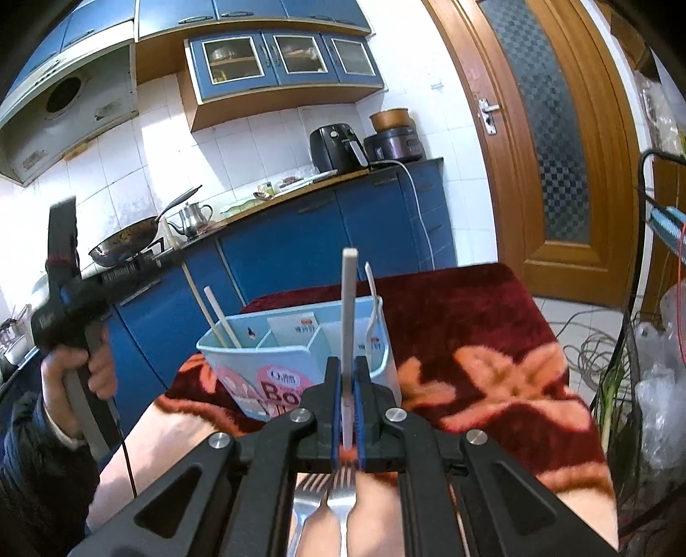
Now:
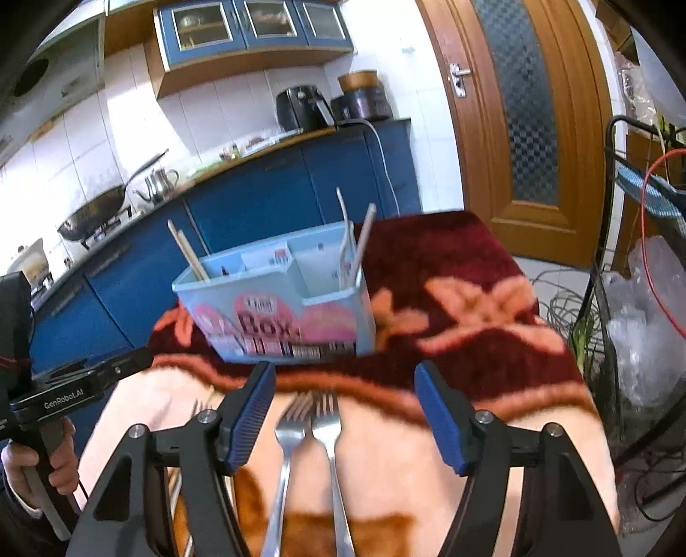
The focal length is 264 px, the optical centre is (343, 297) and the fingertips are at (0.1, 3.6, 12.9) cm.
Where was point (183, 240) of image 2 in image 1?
[210, 296]
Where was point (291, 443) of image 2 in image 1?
[306, 510]
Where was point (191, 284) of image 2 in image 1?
[215, 348]
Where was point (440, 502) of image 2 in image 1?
out of view
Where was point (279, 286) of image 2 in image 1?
[303, 364]
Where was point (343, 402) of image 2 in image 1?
[360, 477]
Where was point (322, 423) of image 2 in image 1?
[338, 494]
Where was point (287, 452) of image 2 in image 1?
[301, 518]
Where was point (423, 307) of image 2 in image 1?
[451, 380]
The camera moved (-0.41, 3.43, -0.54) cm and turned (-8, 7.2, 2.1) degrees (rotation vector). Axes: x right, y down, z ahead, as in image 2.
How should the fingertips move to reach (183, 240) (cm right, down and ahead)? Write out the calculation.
Same point in image 1: (210, 296)
Lens distortion: too large to triangulate
Estimated depth ≈ 25.5 cm
Right of the camera ≈ -18.2 cm
Down from the camera ≈ -6.5 cm
From the fingertips = (right, down, depth) - fingertips = (-18.2, -6.5, 25.5) - (0.1, 3.6, 12.9) = (-18.3, -10.1, 12.6) cm
Would closing now pinch that exact spot? no
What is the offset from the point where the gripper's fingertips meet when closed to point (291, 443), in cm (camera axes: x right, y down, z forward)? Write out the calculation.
Same point in image 1: (306, 510)
Lens distortion: too large to triangulate
Estimated depth ≈ 16.9 cm
Right of the camera ≈ -3.8 cm
Down from the camera ≈ 10.7 cm
From the fingertips = (right, down, depth) - fingertips = (-3.8, 10.7, 16.9) - (0.1, 3.6, 12.9) = (-3.9, 7.1, 4.0) cm
Would closing now pinch that exact spot? no
